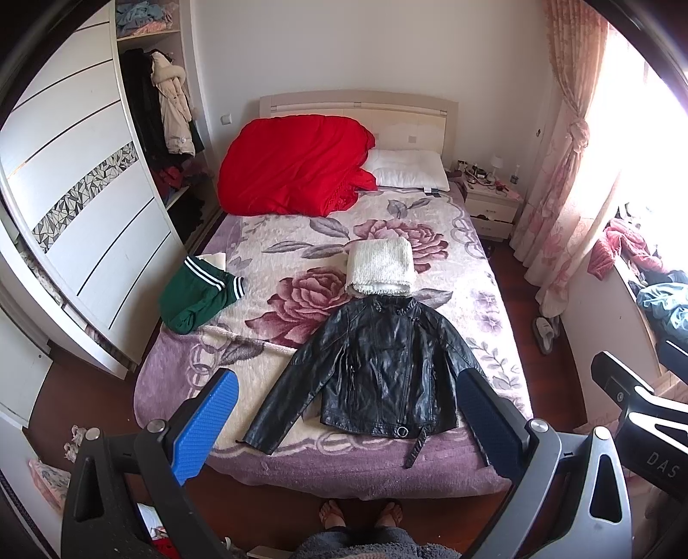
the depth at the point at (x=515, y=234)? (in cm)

181.3 centimetres.

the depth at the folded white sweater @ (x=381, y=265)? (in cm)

100.5 centimetres.

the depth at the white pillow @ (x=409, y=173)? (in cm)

153.8 centimetres.

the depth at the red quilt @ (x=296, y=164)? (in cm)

132.7 centimetres.

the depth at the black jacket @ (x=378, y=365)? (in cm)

81.2 centimetres.

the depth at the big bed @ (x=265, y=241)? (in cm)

122.4 centimetres.

